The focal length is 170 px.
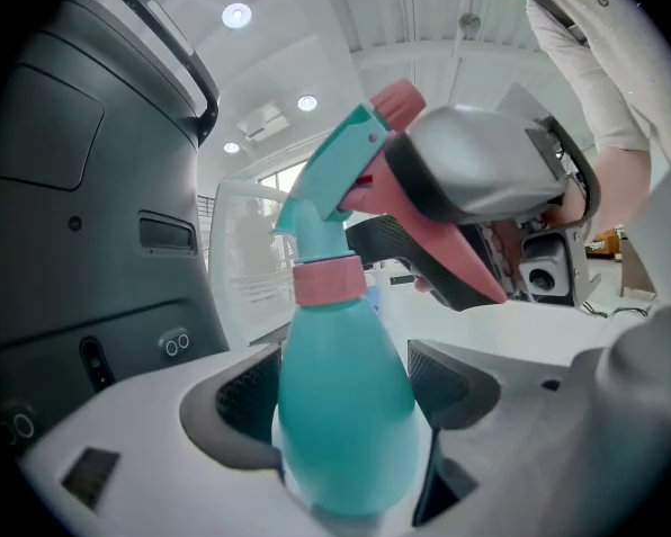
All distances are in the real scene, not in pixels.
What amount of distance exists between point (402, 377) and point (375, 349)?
0.028 metres

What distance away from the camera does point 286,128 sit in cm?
410.5

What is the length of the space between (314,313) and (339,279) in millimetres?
23

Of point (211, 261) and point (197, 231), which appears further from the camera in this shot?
point (211, 261)

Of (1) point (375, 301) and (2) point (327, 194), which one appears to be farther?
(1) point (375, 301)

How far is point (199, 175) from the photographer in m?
4.026

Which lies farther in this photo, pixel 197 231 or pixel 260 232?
pixel 260 232

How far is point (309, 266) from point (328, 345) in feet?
0.141

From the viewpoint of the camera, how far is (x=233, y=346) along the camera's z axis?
1.342 feet

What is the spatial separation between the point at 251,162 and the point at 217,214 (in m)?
6.030

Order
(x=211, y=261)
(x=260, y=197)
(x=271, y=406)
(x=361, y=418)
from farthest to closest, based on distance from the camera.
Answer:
(x=260, y=197)
(x=211, y=261)
(x=271, y=406)
(x=361, y=418)

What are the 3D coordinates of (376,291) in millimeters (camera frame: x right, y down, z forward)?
(73, 40, 296)

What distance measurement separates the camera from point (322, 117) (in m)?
3.767

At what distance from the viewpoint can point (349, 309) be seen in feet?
0.294

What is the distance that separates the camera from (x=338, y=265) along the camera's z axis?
3.59 inches

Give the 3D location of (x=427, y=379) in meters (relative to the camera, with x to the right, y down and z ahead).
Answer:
(0.052, 0.065, 0.080)

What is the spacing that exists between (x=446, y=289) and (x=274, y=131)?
235.15 inches

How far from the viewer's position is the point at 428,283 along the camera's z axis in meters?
0.104

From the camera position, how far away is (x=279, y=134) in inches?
165.73

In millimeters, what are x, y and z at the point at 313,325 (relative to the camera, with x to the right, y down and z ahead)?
(-12, 31, 88)

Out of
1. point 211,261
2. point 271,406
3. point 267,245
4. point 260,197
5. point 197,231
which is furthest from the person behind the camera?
point 267,245

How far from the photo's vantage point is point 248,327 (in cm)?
47.4

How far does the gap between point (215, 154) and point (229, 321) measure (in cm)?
644.0
